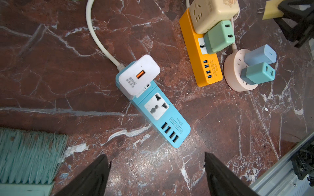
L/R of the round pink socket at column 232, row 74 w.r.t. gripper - right
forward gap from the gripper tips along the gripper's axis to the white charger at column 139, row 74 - 2.7 in
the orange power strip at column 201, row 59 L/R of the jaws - right
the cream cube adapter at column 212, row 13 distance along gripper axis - 6.4 in
